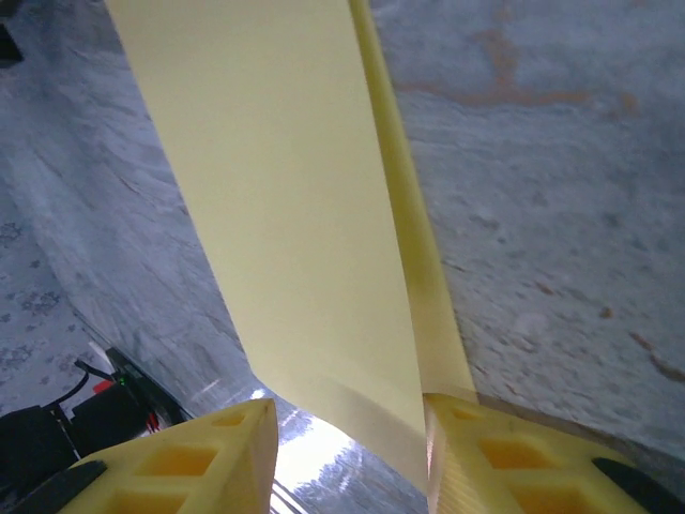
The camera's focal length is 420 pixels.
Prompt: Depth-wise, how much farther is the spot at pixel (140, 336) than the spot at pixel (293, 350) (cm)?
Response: 20.1 centimetres.

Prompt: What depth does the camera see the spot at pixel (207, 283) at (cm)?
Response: 18.1 centimetres.

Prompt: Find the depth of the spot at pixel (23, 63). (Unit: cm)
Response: 23.6 centimetres.

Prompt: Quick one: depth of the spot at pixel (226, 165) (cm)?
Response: 12.5 centimetres.

